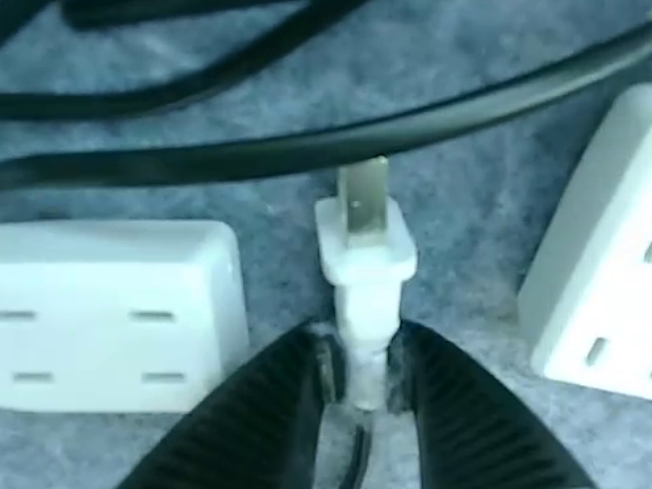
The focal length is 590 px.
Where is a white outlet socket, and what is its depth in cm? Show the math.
Position in the image: (101, 316)
Edge pixels: (109, 221), (109, 412)
Size in pixels = 412 − 221 = 191 px
Physical size ≈ 3.6 cm
Distance from the camera = focal length × physical size / size in pixels = 590 × 3.6 / 191 = 11.1 cm
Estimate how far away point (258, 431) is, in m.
0.09
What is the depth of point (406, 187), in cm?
10.8
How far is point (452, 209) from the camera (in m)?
0.11
